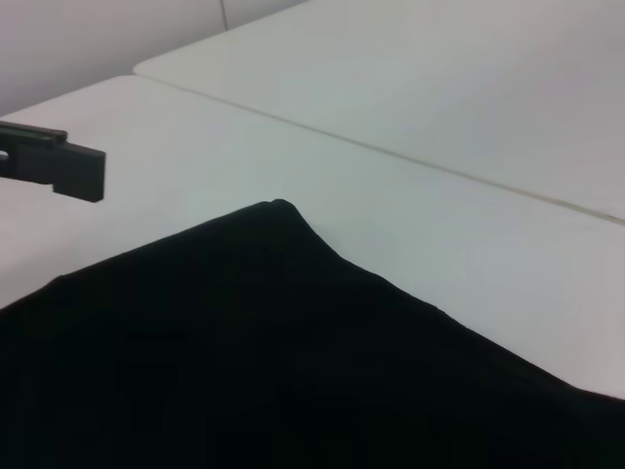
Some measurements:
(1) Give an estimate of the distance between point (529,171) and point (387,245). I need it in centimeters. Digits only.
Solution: 12.8
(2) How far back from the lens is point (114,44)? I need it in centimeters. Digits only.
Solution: 76.0
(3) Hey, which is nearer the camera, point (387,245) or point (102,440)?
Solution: point (102,440)
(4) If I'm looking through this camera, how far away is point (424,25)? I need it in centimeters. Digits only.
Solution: 73.1
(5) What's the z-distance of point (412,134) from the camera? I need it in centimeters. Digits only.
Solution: 48.5
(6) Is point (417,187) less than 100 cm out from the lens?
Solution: yep
